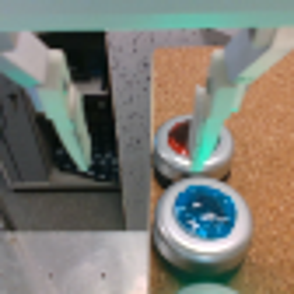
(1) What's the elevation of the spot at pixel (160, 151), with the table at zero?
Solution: It's 1.4 inches up.
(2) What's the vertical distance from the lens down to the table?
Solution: It's 9.8 inches up.
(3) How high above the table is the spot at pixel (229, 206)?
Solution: Its height is 1.7 inches.
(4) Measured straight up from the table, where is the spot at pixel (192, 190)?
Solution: It's 1.7 inches up.
